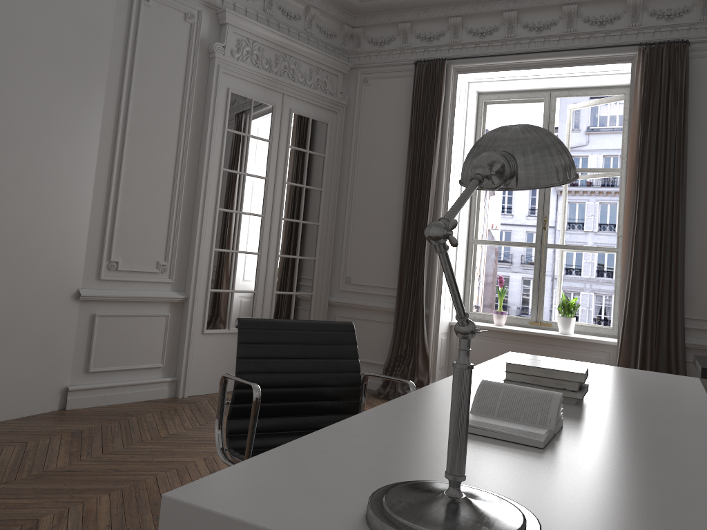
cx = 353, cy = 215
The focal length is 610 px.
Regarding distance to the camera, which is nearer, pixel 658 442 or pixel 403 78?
pixel 658 442

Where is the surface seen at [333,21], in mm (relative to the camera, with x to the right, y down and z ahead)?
(-194, -1911, 6017)

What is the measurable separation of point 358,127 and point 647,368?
10.9ft

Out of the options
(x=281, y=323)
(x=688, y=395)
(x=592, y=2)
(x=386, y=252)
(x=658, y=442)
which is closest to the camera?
(x=658, y=442)

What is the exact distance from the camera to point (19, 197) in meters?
3.80

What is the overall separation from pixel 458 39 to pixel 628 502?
5.07 meters

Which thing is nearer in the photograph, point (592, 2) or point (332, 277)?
point (592, 2)

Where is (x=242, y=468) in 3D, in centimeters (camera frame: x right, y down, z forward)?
(-21, 47, 113)

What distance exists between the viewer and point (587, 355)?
5.27m

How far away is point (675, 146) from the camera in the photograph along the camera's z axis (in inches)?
188

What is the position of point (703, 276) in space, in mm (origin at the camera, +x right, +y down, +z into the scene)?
(2670, 464, 4651)

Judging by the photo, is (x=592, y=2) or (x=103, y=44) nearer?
(x=103, y=44)

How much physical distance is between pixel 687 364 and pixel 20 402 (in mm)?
4704

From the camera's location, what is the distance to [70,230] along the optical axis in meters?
4.15

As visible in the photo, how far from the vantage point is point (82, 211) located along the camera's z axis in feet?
13.9

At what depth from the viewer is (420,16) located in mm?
5829

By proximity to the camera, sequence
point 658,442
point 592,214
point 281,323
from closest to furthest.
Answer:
1. point 658,442
2. point 281,323
3. point 592,214

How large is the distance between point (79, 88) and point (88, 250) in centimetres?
112

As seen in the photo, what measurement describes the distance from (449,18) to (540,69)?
99cm

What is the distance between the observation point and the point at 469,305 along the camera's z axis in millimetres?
6093

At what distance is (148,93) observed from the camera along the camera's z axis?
4598 millimetres

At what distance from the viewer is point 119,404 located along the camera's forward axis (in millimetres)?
4411

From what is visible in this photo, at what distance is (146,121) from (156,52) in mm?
545
